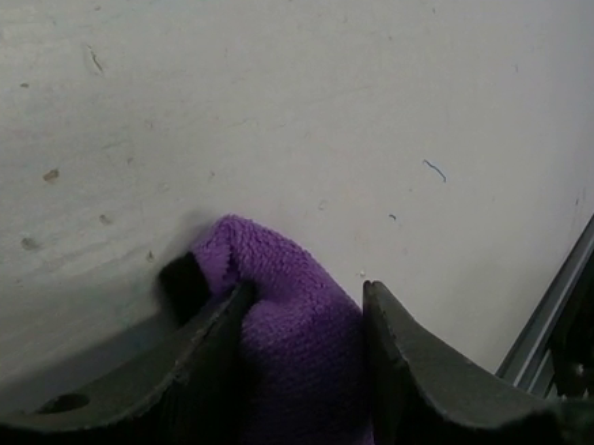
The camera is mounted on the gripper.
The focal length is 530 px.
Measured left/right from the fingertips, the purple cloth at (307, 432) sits 0.001 m to the right.
